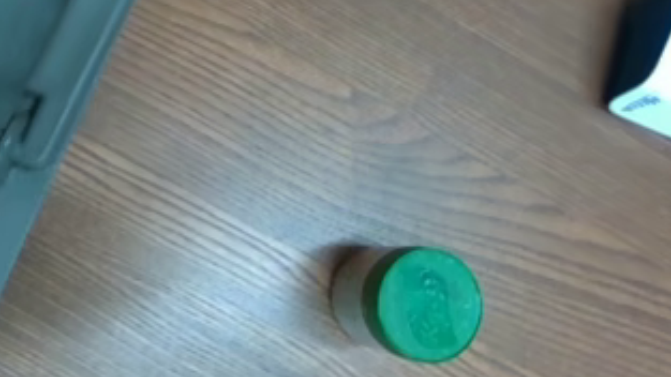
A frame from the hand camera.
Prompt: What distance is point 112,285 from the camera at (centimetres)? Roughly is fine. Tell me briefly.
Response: From the lens, point 112,285 is about 44 cm away.

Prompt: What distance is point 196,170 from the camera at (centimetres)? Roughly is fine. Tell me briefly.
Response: From the lens, point 196,170 is about 46 cm away.

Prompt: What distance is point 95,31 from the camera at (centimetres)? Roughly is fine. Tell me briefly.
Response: From the lens, point 95,31 is about 19 cm away.

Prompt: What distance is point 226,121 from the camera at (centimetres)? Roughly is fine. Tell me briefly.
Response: From the lens, point 226,121 is about 47 cm away.

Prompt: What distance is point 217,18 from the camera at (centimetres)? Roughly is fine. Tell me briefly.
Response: From the lens, point 217,18 is about 48 cm away.

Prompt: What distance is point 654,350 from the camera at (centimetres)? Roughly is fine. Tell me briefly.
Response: From the lens, point 654,350 is about 57 cm away.

